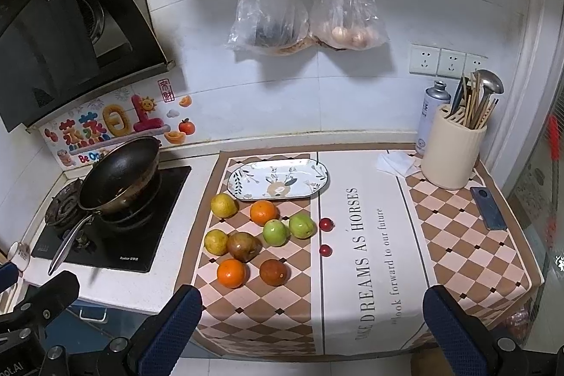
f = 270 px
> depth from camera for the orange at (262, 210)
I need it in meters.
0.633 m.
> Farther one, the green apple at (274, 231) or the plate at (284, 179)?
The plate.
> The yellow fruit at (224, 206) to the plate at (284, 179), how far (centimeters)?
19.0 cm.
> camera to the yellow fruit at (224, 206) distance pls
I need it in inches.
25.6 in.
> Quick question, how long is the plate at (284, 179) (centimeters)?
28.5 cm.
